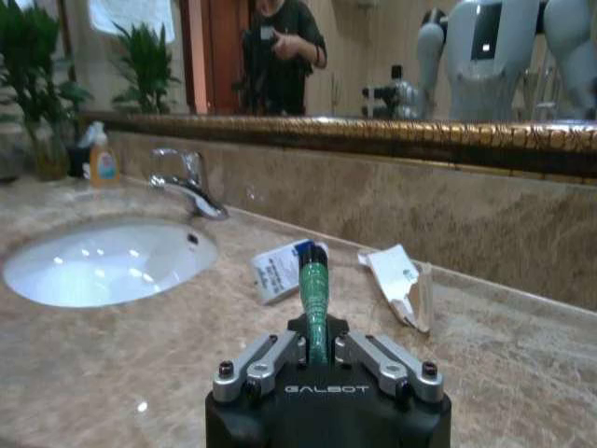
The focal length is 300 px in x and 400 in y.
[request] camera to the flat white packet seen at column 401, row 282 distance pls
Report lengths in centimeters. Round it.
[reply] about 39 cm
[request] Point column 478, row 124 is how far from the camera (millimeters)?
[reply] about 435 mm
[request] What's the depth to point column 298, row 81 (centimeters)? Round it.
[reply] about 172 cm
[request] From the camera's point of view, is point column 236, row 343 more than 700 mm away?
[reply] no
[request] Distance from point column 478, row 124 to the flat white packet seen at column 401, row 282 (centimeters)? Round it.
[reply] about 21 cm
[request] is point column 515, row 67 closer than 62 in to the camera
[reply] yes
